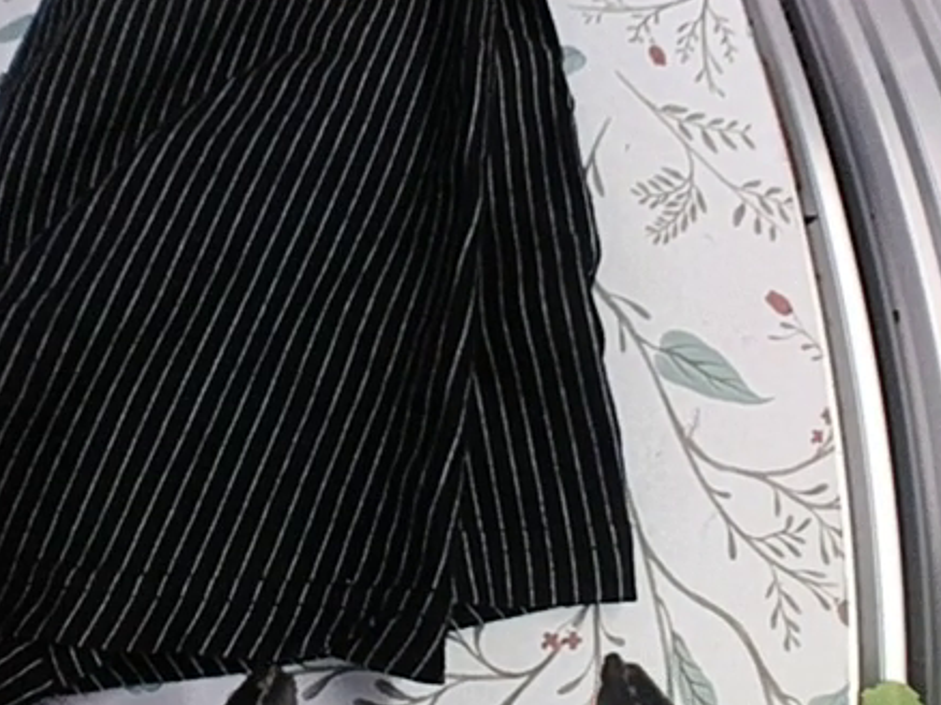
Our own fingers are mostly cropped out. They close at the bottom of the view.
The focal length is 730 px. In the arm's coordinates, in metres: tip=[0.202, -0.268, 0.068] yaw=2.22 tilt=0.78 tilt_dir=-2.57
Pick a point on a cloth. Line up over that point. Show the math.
Cloth: pixel (254, 396)
Where the gripper would land: (430, 654)
Gap right in the picture ≈ -0.040 m
Gap up in the picture ≈ 0.057 m
Picture right, in the arm's axes = (cos(yaw), sin(yaw)) = (cos(2.22), sin(2.22)) = (-0.605, 0.797)
Picture up, in the arm's axes = (-sin(yaw), cos(yaw)) = (-0.797, -0.605)
Move = gap right × picture right + gap up × picture up = -0.040 × (-0.605, 0.797) + 0.057 × (-0.797, -0.605) = (-0.021, -0.066) m
New position = tip + move = (0.202, -0.268) + (-0.021, -0.066) = (0.181, -0.334) m
Length of the move = √((-0.021)² + (-0.066)²) = 0.069 m
Lined up already (within 0.02 m)? 0.069 ≥ 0.02, so no
